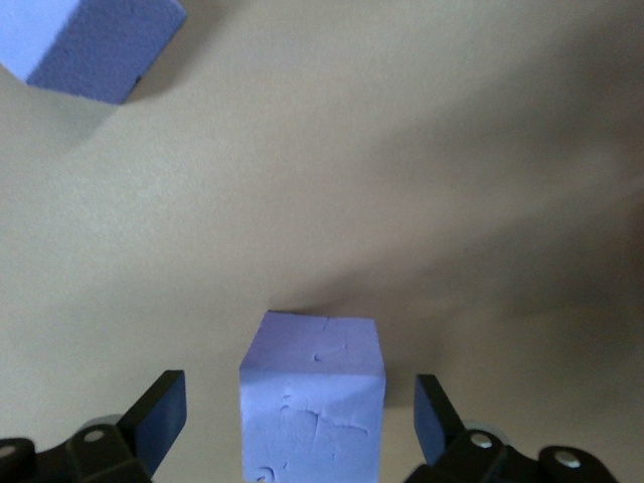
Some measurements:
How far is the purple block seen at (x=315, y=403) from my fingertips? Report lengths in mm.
8

